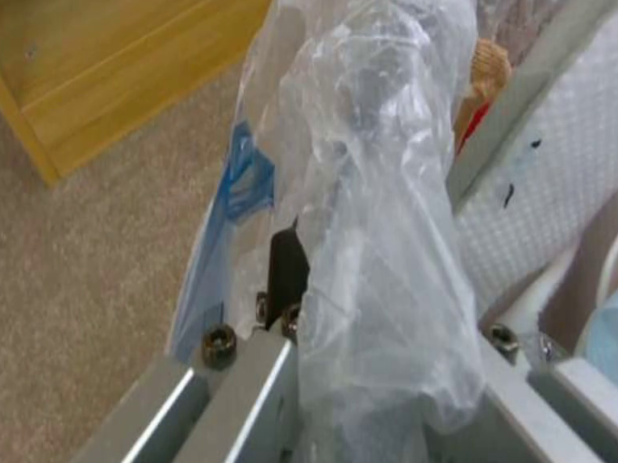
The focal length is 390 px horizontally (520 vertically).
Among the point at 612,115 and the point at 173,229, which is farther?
the point at 173,229

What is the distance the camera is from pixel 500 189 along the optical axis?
0.12m

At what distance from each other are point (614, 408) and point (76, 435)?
0.41 m

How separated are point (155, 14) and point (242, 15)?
0.389 ft

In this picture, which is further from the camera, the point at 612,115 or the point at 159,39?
the point at 159,39

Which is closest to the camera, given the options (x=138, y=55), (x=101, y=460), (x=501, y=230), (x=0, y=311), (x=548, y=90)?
(x=101, y=460)

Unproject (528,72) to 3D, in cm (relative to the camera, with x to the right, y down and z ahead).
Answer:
(5.9, -3.2, 10.9)

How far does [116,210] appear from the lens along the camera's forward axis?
0.46 m

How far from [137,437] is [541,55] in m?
0.12

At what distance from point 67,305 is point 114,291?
50 mm

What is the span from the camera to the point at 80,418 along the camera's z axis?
0.36 metres

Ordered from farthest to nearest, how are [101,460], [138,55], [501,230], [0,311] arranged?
[138,55]
[0,311]
[501,230]
[101,460]

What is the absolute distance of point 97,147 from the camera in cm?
49.4

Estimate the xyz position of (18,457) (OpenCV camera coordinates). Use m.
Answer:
(-0.264, 0.155, 0.349)

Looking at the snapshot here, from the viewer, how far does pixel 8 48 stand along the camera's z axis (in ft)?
1.49

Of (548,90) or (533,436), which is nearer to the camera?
(533,436)

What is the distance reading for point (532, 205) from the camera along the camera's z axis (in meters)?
0.13

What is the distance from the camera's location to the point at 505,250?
135mm

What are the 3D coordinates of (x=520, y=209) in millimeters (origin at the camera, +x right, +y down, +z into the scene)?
(66, -5, 127)

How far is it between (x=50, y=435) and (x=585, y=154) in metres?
0.43

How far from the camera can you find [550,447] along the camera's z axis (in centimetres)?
6.7

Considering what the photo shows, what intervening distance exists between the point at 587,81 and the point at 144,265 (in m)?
0.42

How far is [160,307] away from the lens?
1.360ft
